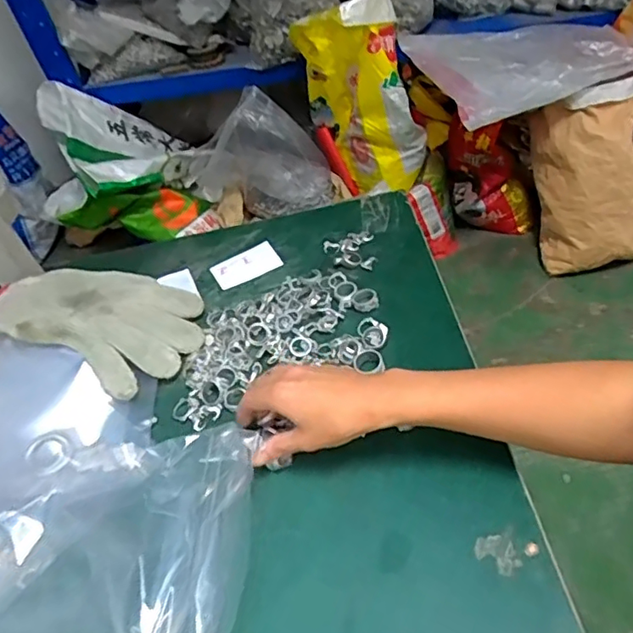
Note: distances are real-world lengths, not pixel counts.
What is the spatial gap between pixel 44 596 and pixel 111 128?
4.523 ft

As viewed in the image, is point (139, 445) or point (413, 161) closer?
point (139, 445)

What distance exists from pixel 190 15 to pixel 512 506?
4.901ft

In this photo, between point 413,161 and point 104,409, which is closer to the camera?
point 104,409

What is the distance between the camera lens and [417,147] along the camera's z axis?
1.48 metres

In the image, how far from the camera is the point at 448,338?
0.54m

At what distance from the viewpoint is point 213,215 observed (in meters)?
1.60

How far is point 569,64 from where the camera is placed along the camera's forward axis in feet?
4.36

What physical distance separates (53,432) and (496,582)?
397mm

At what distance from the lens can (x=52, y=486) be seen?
20.64 inches

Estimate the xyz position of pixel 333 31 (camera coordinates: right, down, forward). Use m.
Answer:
(0.048, -0.697, 1.287)

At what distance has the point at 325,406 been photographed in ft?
1.41

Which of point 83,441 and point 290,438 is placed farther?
point 83,441

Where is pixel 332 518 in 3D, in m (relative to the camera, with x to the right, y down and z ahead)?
(0.019, 0.153, 0.453)

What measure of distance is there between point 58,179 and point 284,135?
109.7 cm

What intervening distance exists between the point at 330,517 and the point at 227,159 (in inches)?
50.60

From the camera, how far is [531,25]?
59.29 inches

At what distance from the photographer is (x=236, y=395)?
554 mm

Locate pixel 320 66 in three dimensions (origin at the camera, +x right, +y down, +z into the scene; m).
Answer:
(0.019, -0.649, 1.378)

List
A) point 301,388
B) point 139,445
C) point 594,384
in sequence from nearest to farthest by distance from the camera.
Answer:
1. point 594,384
2. point 301,388
3. point 139,445

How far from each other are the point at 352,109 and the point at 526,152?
1.876 ft

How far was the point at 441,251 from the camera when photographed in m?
1.71

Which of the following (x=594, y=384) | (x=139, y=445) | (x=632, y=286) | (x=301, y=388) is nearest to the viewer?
(x=594, y=384)
